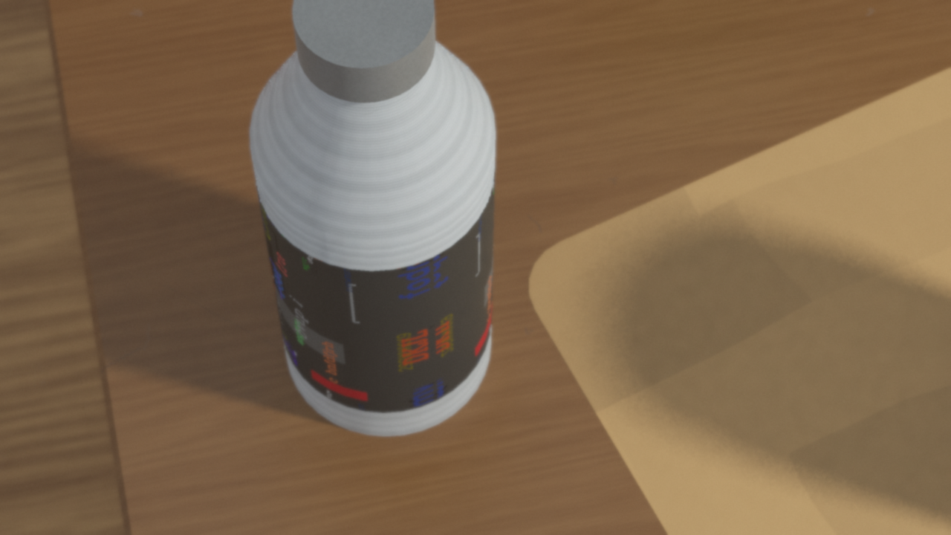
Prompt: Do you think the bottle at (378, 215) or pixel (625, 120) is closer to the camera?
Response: The bottle at (378, 215) is nearer the lens.

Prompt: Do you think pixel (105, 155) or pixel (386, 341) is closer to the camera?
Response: Pixel (386, 341) is nearer the lens.

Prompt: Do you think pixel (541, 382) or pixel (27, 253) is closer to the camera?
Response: Pixel (541, 382) is nearer the lens.

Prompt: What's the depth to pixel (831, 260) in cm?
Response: Around 58.0 centimetres.

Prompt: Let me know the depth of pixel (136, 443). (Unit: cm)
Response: About 55.2 centimetres from the camera.

